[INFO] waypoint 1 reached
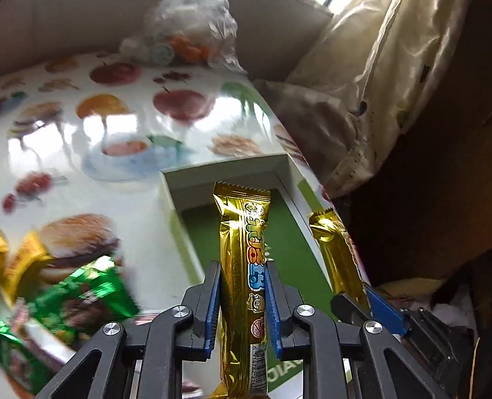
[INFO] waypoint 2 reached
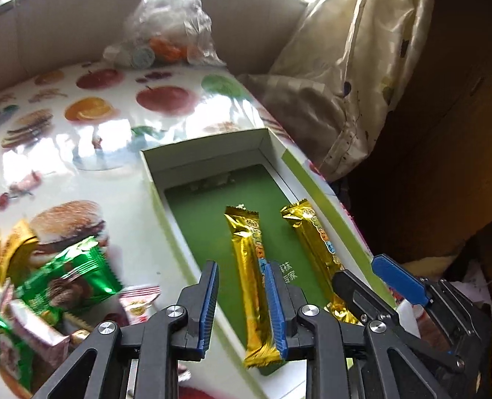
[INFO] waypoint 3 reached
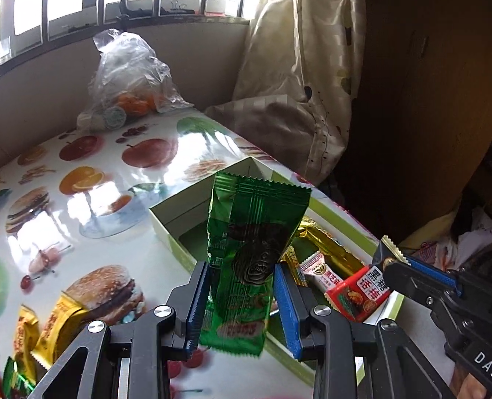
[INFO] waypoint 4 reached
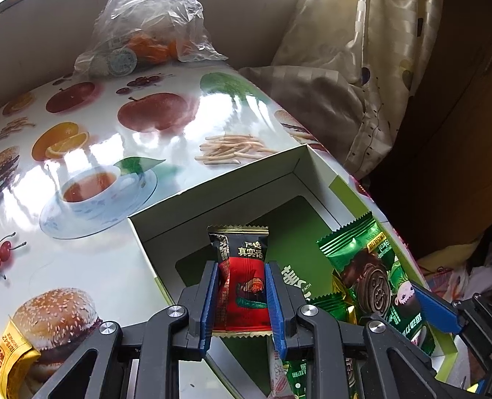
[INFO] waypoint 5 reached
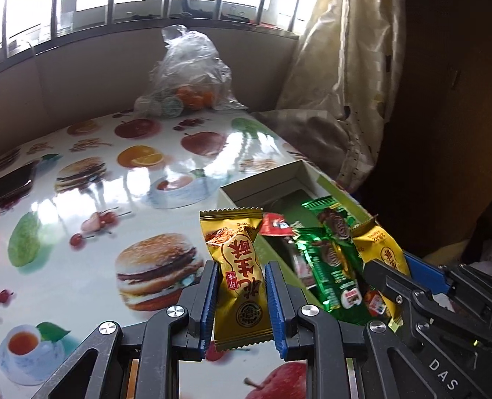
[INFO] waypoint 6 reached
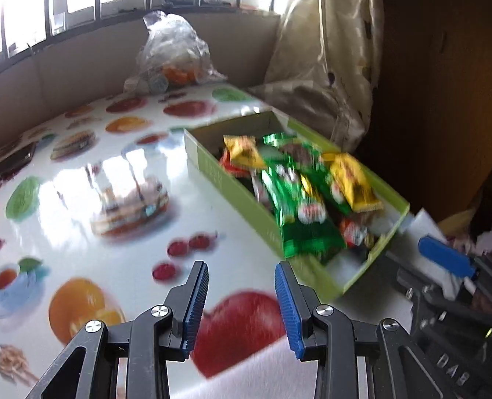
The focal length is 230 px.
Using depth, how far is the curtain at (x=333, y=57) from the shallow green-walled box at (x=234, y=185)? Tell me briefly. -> roughly 57.6 centimeters
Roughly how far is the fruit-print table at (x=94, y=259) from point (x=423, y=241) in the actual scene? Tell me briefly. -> Approximately 29.1 centimeters.
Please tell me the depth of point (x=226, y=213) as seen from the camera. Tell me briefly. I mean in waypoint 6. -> Approximately 22.2 centimeters.
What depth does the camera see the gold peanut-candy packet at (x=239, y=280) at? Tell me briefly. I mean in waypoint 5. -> Roughly 10.7 centimeters.
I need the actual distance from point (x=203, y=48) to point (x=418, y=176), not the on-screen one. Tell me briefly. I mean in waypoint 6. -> About 85.2 centimeters, straight-line.
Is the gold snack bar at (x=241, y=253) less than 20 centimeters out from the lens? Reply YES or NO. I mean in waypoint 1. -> YES
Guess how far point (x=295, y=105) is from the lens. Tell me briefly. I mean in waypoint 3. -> Somewhere near 58.5 centimeters.
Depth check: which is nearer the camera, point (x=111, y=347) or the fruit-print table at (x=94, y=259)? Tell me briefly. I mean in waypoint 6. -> Point (x=111, y=347), it seems.
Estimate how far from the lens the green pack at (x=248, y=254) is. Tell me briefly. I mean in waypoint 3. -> Maybe 11.3 centimeters.
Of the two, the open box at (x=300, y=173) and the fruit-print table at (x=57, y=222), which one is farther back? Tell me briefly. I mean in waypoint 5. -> That would be the open box.
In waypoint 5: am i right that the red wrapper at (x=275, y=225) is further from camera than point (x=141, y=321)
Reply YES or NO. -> YES
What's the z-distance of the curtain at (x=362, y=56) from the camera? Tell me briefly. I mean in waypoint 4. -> Around 35.9 centimeters.
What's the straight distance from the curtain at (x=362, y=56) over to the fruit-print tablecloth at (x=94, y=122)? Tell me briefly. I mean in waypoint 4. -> Roughly 49.4 centimeters in a straight line.
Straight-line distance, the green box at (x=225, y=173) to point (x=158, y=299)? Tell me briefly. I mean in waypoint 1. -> Looks like 13.9 centimeters.
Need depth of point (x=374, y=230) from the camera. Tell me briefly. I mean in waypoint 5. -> Roughly 14.5 centimeters from the viewpoint.
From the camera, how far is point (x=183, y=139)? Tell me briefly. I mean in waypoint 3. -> That's 36.4 centimeters.
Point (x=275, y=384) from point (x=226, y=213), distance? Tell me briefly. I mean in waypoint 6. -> I'd say 16.0 centimeters.
